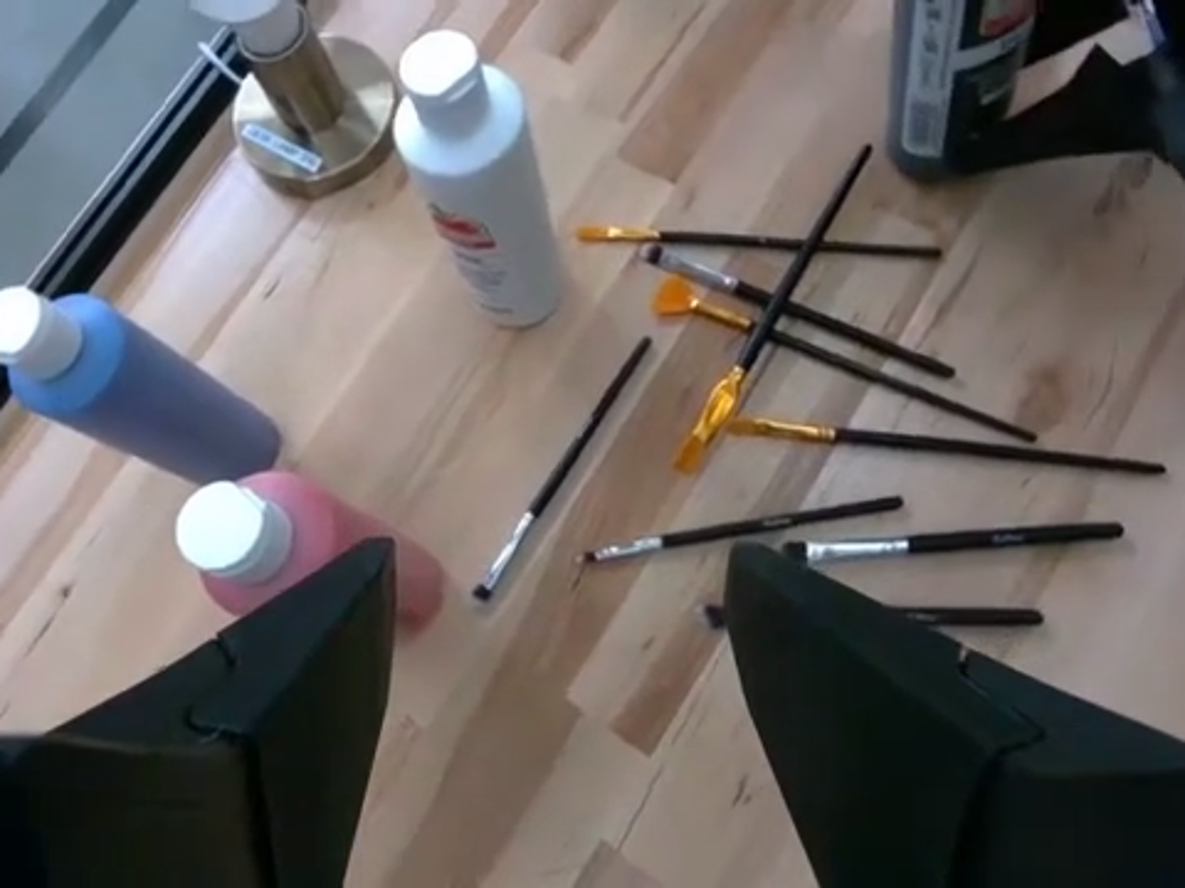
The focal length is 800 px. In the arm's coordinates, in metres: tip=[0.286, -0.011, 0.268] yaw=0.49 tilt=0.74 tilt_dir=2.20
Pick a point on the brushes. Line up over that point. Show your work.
Brushes: at (865, 373)
Spot straight below the gripper: (592, 712)
Offset right in the image ≈ 0.132 m
Offset up in the image ≈ 0.144 m
Image right, in the arm's axes = (cos(yaw), sin(yaw)) = (cos(0.49), sin(0.49)) = (0.882, 0.471)
Image up, in the arm's axes = (-sin(yaw), cos(yaw)) = (-0.471, 0.882)
Move = offset right × image right + offset up × image up = 0.132 × (0.882, 0.471) + 0.144 × (-0.471, 0.882) = (0.049, 0.189) m
Target = tip + move = (0.286, -0.011) + (0.049, 0.189) = (0.335, 0.178) m
Length of the move = √(0.049² + 0.189²) = 0.195 m
Lined up before moving (within 0.02 m)? 0.195 ≥ 0.02, so no
